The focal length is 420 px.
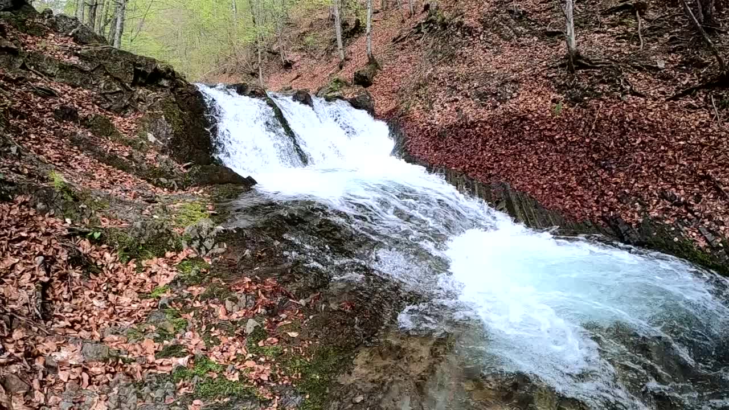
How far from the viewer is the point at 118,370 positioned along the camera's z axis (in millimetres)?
4180

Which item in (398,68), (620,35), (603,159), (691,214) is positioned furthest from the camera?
(398,68)

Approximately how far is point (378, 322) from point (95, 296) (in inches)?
139

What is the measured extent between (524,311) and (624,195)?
412 cm

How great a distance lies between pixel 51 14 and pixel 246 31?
15.5m

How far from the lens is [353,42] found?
25.7m

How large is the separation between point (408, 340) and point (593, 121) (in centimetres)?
777

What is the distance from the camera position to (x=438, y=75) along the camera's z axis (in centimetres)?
1539

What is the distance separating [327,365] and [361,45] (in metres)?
22.3

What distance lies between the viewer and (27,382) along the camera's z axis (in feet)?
11.5

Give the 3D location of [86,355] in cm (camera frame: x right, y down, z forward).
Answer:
(-274, 149, 416)

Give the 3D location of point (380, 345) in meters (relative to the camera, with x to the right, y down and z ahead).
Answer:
(0.20, 1.79, 5.37)

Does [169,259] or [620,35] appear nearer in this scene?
[169,259]

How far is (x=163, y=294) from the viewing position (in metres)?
5.48

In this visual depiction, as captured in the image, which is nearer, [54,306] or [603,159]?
[54,306]

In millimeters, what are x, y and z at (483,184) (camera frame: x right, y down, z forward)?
(3073, -535, 10836)

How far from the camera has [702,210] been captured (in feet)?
25.5

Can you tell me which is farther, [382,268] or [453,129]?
[453,129]

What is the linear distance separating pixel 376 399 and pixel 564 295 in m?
4.02

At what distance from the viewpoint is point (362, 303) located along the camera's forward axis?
20.1 feet

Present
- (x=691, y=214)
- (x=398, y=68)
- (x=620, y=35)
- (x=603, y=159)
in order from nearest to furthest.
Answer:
(x=691, y=214), (x=603, y=159), (x=620, y=35), (x=398, y=68)

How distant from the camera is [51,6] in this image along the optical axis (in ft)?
65.1

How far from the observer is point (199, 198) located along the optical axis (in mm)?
8445
